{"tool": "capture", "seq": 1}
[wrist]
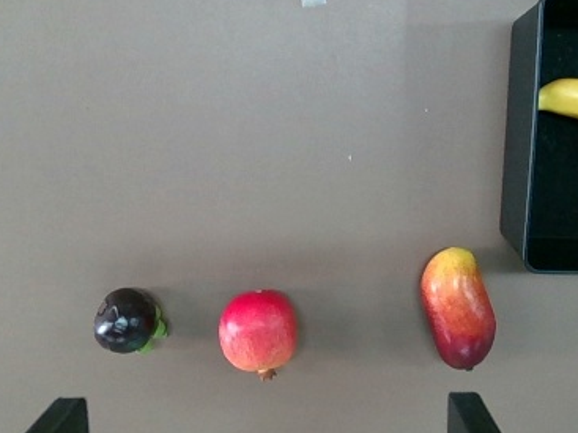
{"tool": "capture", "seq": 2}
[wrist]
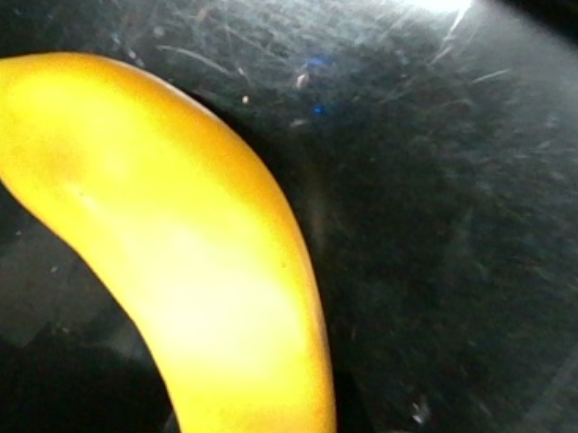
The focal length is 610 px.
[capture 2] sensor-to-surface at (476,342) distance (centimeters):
15.9
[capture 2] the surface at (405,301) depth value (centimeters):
15.7
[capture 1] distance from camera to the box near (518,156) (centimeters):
54.1
